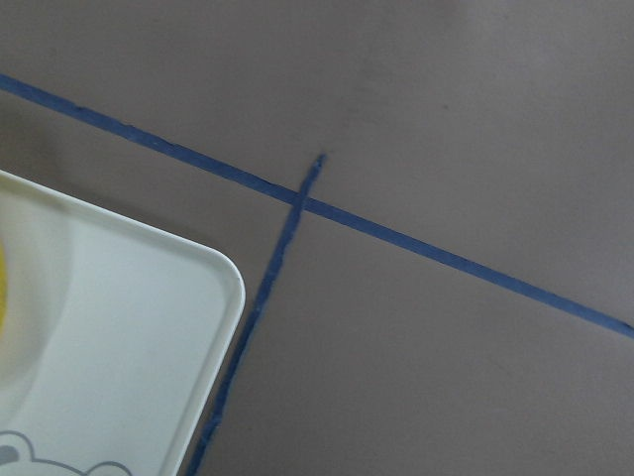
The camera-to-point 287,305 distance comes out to 33.3 centimetres.
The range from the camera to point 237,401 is 32.5 centimetres.
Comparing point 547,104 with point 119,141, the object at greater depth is point 547,104.
